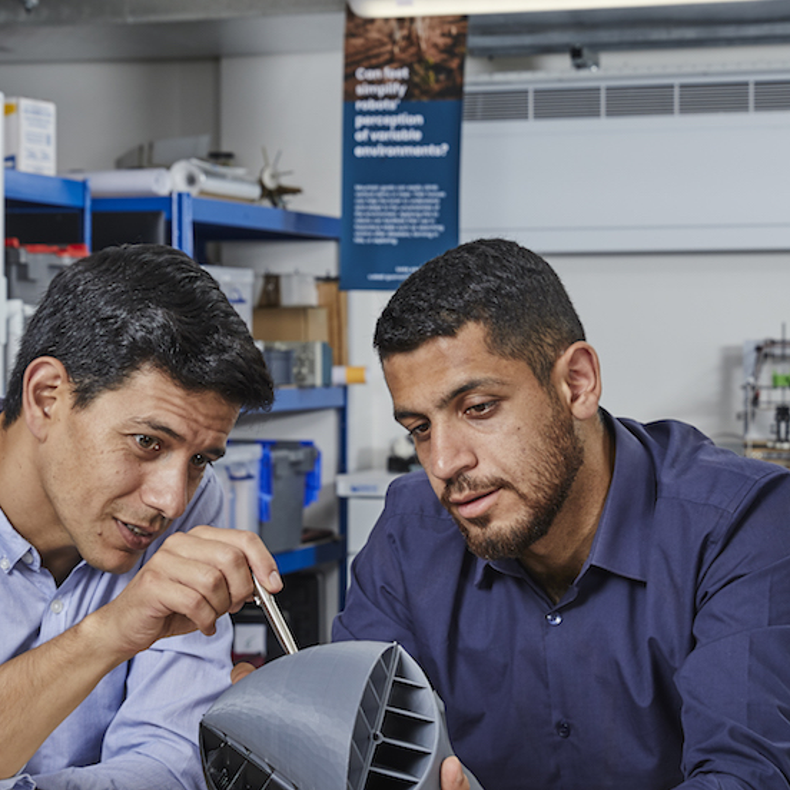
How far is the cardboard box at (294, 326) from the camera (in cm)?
475.4
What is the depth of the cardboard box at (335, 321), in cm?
499.2
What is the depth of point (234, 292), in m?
4.348
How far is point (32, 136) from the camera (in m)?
3.768
